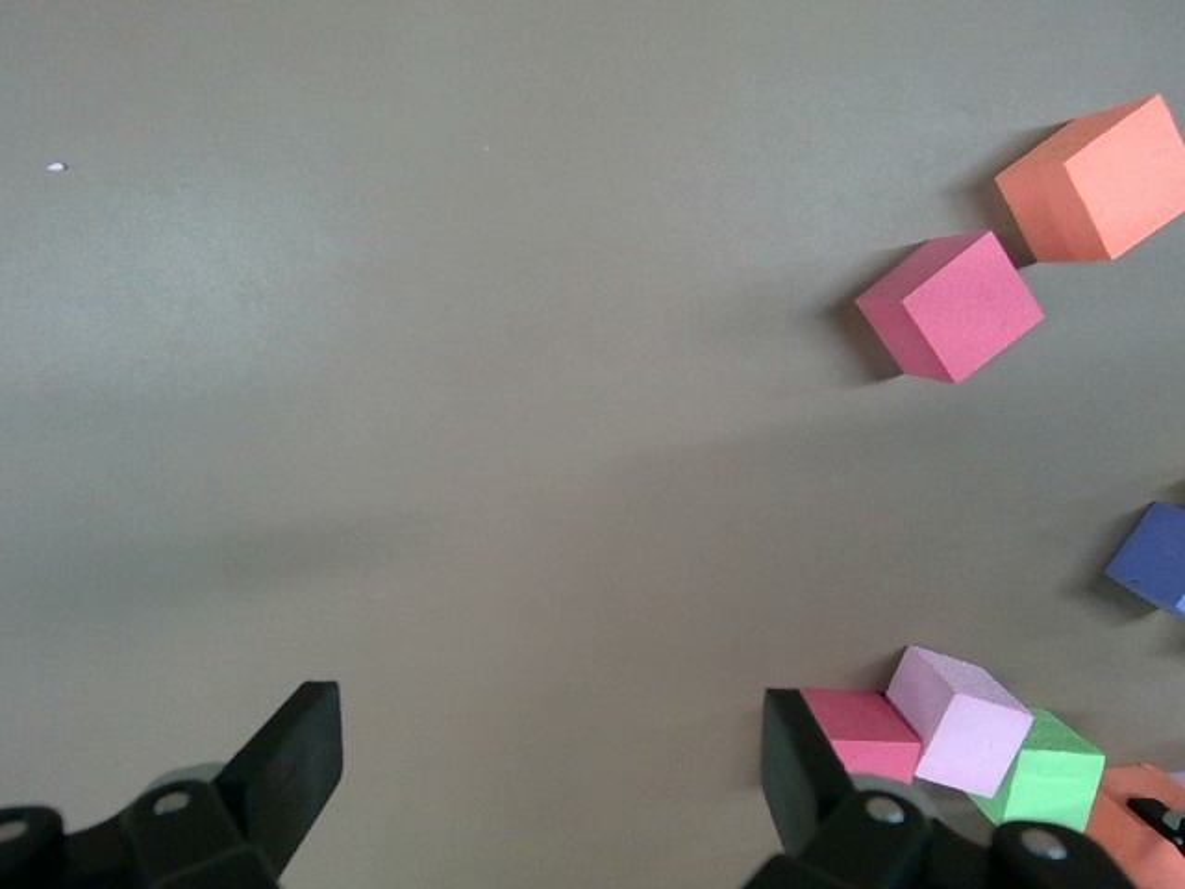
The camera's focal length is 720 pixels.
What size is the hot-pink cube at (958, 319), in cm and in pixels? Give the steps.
Physical size ≈ 7.8 cm
Opposite edges: (912, 254), (988, 361)
Size in pixels = √((988 − 912)² + (361 − 254)²) = 131 px
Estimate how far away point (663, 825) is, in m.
0.518
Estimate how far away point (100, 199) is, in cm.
39.5
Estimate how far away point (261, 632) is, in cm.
46.0
